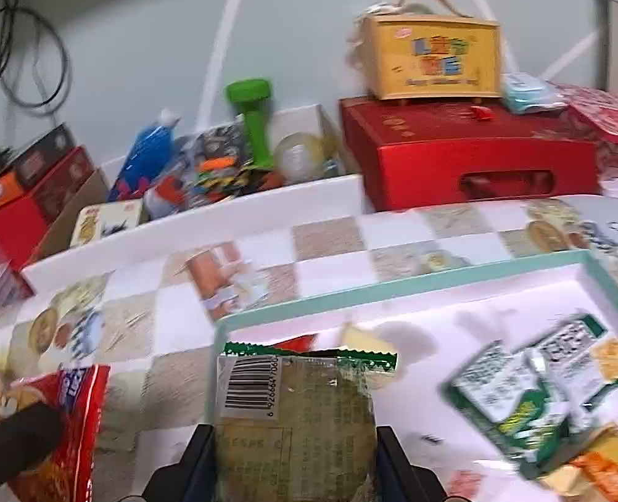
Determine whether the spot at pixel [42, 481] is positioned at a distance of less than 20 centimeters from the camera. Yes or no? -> yes
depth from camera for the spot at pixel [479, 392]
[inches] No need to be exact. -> 7 inches from the camera.
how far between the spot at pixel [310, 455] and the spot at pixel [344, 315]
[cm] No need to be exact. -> Somewhere around 16 centimeters.
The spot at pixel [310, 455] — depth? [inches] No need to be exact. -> Maybe 4 inches.
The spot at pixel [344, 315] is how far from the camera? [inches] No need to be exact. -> Depth: 10 inches.
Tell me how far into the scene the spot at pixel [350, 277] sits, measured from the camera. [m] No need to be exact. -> Around 0.30 meters.
